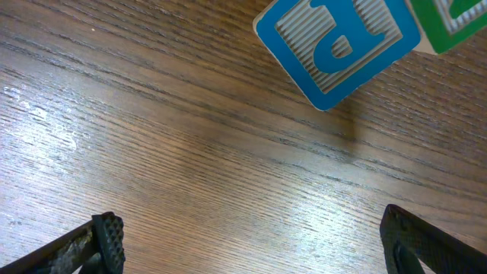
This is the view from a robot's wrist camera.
Would pulling the green-faced wooden cube at [456, 18] toward the blue-faced wooden letter cube at [339, 46] mean dragging it to the left in the image?
Answer:
yes
As the camera sees it, on which side, left or right, is the blue-faced wooden letter cube at [339, 46] free to be touched without a sideways swipe also catching the green-faced wooden cube at [456, 18]?
Answer:
left
